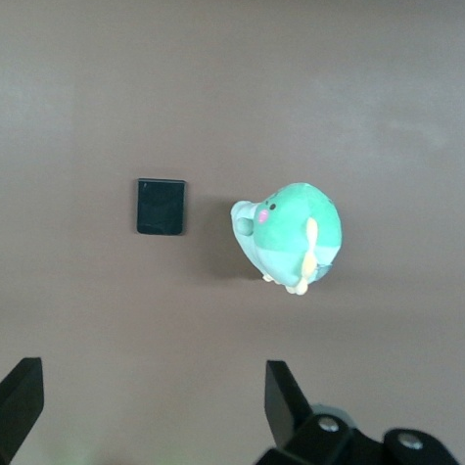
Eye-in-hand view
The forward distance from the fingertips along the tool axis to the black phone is 0.436 m.
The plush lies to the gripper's right.
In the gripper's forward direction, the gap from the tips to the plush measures 0.268 m.
